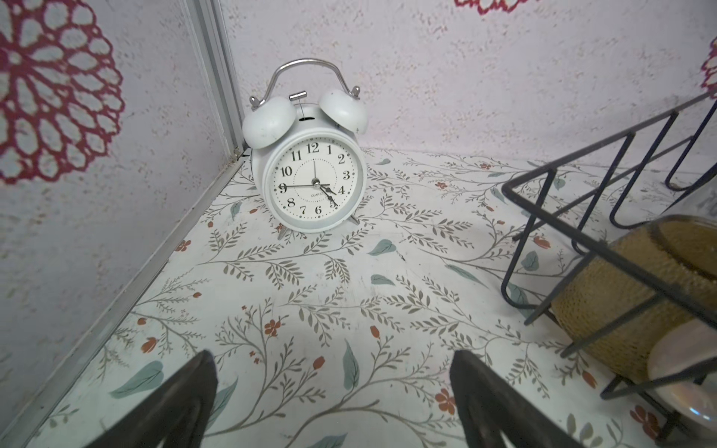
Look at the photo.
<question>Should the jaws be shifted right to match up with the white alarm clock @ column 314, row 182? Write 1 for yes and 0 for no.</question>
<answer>0</answer>
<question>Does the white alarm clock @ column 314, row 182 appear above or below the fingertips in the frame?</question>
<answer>above</answer>
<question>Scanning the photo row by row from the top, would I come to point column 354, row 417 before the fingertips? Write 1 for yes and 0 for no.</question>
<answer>0</answer>
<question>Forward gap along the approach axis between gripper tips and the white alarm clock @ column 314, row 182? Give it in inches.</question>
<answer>6.4 in</answer>
